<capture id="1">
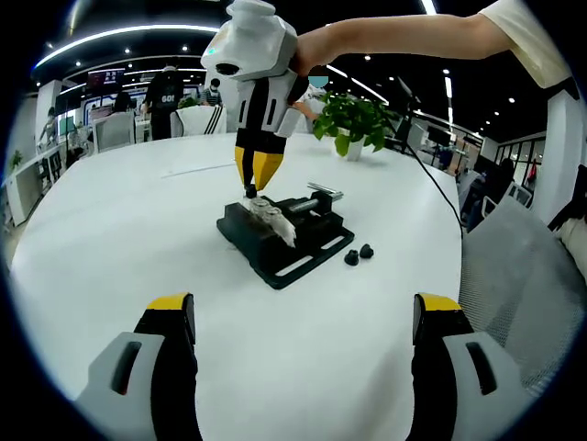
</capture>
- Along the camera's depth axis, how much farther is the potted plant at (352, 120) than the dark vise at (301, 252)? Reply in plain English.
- The potted plant at (352, 120) is farther from the camera than the dark vise at (301, 252) by 0.481 metres.
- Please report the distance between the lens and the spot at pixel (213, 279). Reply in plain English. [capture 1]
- Relative to the camera, the spot at pixel (213, 279) sits at a depth of 0.175 metres.
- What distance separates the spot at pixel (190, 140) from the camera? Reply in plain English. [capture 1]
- The estimated depth of the spot at pixel (190, 140) from the camera is 0.780 metres.
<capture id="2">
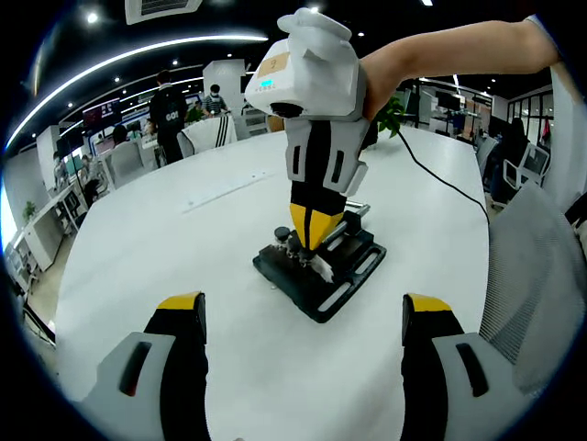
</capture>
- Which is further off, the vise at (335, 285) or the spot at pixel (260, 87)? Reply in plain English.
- Depth comparison of the vise at (335, 285) and the spot at pixel (260, 87): the farther is the vise at (335, 285).
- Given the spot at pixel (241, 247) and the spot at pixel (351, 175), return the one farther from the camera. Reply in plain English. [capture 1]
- Between the spot at pixel (241, 247) and the spot at pixel (351, 175), the one lying at greater depth is the spot at pixel (351, 175).
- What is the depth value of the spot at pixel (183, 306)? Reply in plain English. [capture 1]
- Measured from the camera, the spot at pixel (183, 306) is 0.077 metres away.
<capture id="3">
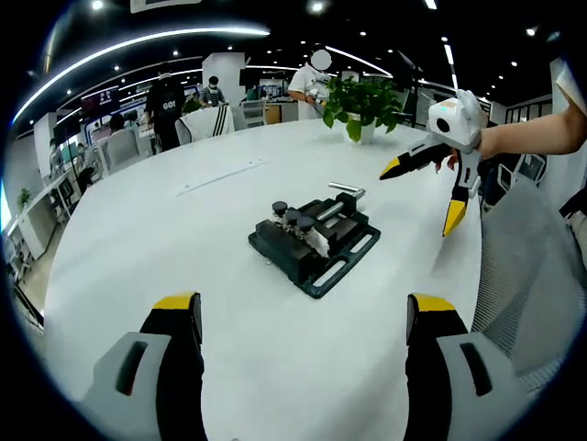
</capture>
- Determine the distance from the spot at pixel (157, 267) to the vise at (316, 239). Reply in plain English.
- The vector from the spot at pixel (157, 267) to the vise at (316, 239) has a length of 0.235 metres.
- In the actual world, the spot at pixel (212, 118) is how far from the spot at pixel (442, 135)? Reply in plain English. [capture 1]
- The distance separating the spot at pixel (212, 118) and the spot at pixel (442, 135) is roughly 5.138 metres.
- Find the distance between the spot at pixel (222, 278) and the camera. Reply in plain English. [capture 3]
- The z-distance from the camera to the spot at pixel (222, 278) is 0.219 metres.
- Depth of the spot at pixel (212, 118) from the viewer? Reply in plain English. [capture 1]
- The depth of the spot at pixel (212, 118) is 1.029 metres.
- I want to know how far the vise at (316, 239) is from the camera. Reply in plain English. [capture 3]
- The scene depth at the vise at (316, 239) is 0.215 metres.
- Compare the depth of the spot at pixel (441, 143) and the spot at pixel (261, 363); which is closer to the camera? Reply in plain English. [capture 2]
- Depth-wise, of the spot at pixel (441, 143) and the spot at pixel (261, 363), the nearer is the spot at pixel (261, 363).
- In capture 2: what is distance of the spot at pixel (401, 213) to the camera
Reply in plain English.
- The spot at pixel (401, 213) has a depth from the camera of 0.362 metres.
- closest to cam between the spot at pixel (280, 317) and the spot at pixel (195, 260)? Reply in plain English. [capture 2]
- Between the spot at pixel (195, 260) and the spot at pixel (280, 317), the nearer to the camera turns out to be the spot at pixel (280, 317).
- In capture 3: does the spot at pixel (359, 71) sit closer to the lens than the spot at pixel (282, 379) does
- No.
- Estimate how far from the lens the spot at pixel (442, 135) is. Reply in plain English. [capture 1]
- Along the camera's viewing axis, the spot at pixel (442, 135) is 3.663 metres out.
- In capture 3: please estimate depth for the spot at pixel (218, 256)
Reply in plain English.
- The distance from the camera to the spot at pixel (218, 256) comes out to 0.248 metres.
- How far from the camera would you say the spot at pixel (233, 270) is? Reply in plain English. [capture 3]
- Relative to the camera, the spot at pixel (233, 270) sits at a depth of 0.230 metres.
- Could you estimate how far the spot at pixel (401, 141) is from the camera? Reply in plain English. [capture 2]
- From the look of it, the spot at pixel (401, 141) is 0.949 metres from the camera.
